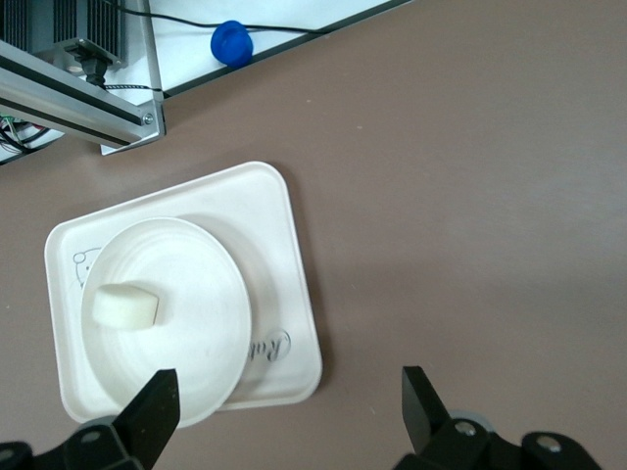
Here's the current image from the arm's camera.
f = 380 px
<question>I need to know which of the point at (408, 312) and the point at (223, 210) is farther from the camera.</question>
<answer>The point at (223, 210) is the more distant one.</answer>
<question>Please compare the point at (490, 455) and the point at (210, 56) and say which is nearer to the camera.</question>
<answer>The point at (490, 455), I think.</answer>
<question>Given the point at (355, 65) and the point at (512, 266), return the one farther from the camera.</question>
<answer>The point at (355, 65) is further.</answer>
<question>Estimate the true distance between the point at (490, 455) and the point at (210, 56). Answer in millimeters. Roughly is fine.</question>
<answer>Approximately 407 millimetres.</answer>
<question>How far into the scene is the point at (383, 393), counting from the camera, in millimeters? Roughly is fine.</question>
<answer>It's 318 millimetres away.</answer>
